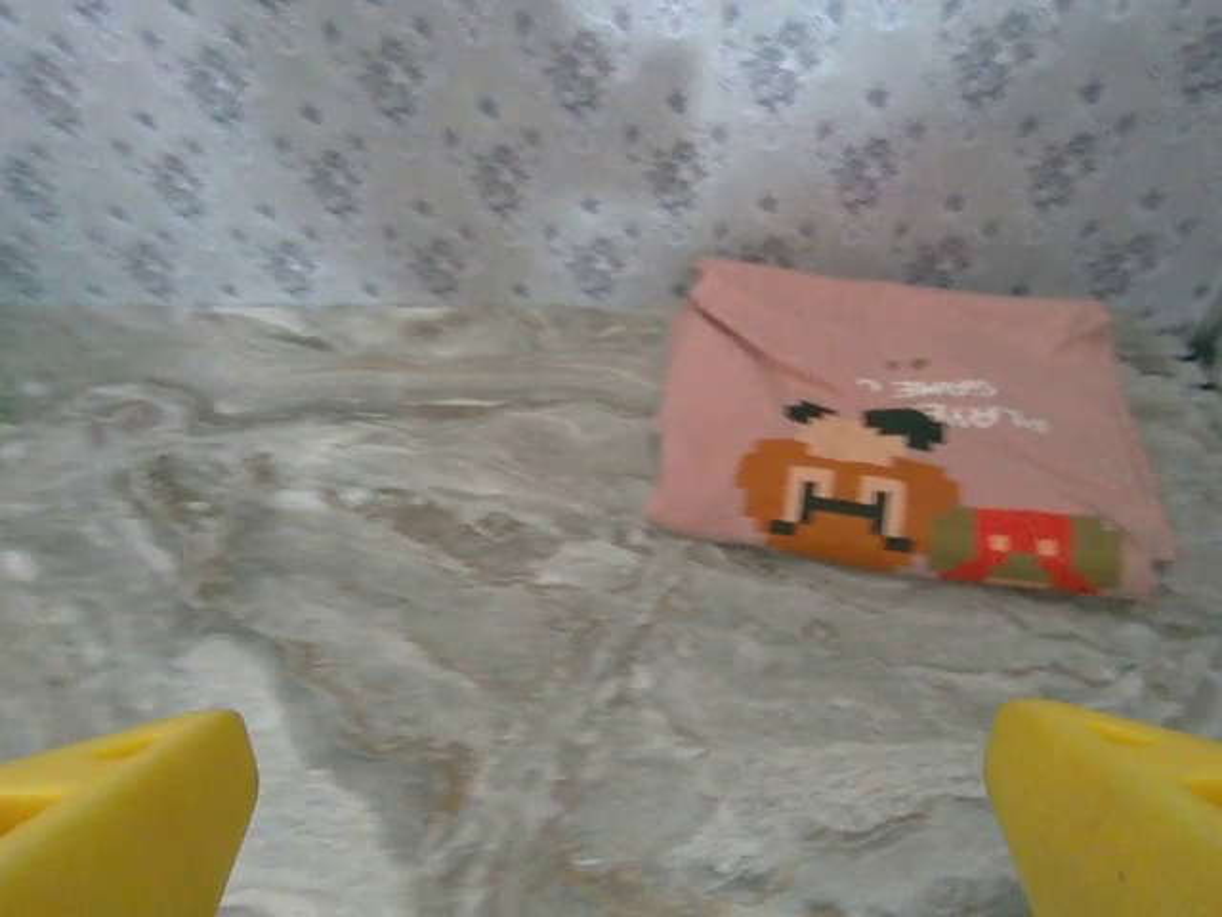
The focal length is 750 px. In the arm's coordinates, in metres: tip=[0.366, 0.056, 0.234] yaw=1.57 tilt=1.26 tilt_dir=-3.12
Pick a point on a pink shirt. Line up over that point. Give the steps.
Pink shirt: pixel (898, 430)
Spot straight below the gripper: below the picture
Offset right in the picture ≈ 0.135 m
Offset up in the picture ≈ 0.245 m
Picture right, in the arm's axes = (cos(yaw), sin(yaw)) = (cos(1.57), sin(1.57)) = (0.001, 1.000)
Picture up, in the arm's axes = (-sin(yaw), cos(yaw)) = (-1.000, 0.001)
Move = offset right * picture right + offset up * picture up = 0.135 * (0.001, 1.000) + 0.245 * (-1.000, 0.001) = (-0.245, 0.135) m
New position = tip + move = (0.366, 0.056) + (-0.245, 0.135) = (0.121, 0.191) m
Length of the move = sqrt((-0.245)^2 + 0.135^2) = 0.280 m
Lined up before the move (within 0.02 m)? 0.280 >= 0.02, so no
